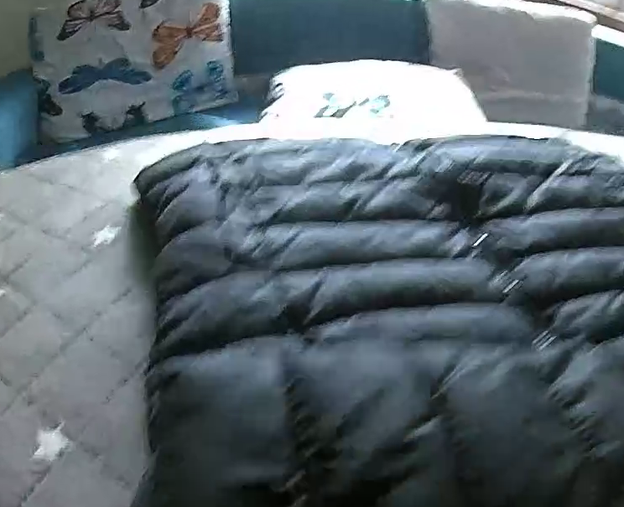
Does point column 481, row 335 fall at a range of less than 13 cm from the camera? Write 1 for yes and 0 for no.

0

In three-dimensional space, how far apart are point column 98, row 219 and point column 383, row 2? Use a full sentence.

From point column 98, row 219 to point column 383, row 2 it is 153 cm.

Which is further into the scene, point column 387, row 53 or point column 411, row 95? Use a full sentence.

Between point column 387, row 53 and point column 411, row 95, the one lying at greater depth is point column 387, row 53.

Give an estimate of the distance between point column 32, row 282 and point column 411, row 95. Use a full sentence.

Point column 32, row 282 and point column 411, row 95 sit about 123 cm from each other.

